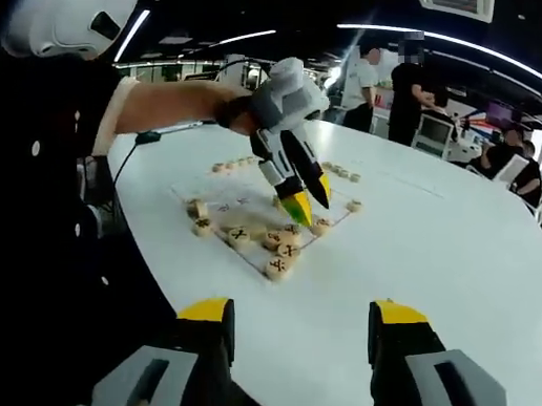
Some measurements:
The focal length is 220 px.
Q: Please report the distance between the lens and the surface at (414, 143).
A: 2268 millimetres
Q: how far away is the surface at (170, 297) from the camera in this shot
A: 190 millimetres
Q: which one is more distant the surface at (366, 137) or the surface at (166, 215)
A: The surface at (366, 137)
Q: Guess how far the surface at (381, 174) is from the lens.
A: 529 millimetres
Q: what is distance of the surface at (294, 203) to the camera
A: 263 millimetres
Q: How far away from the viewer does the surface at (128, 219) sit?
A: 292 millimetres
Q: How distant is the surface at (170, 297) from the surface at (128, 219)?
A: 170 millimetres
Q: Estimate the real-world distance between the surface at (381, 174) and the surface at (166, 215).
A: 509 millimetres
